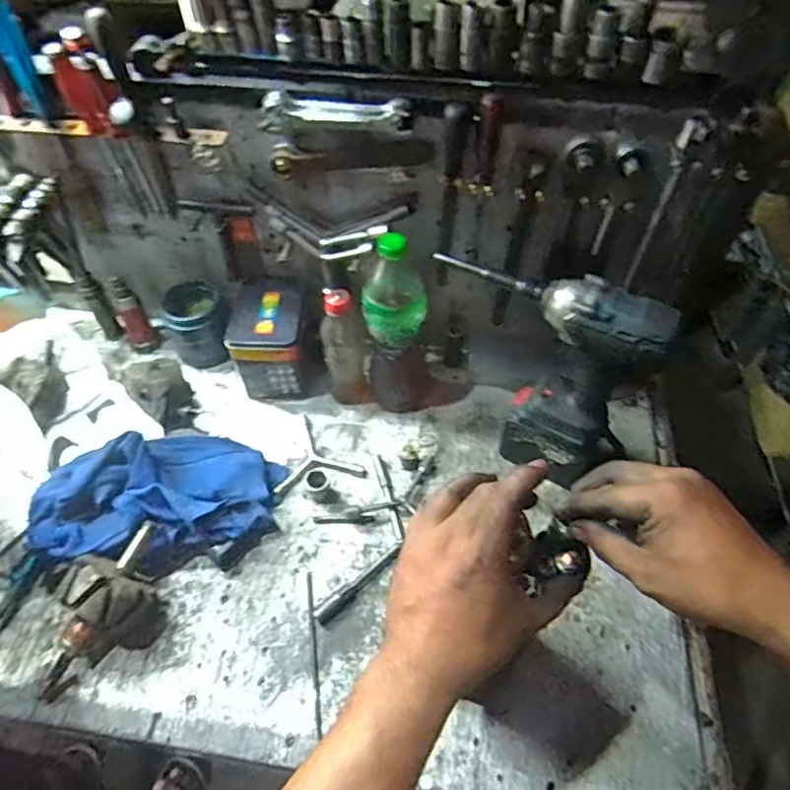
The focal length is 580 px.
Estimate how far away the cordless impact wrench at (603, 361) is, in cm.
69.0
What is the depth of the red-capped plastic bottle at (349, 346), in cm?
80.2
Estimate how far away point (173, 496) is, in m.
0.665
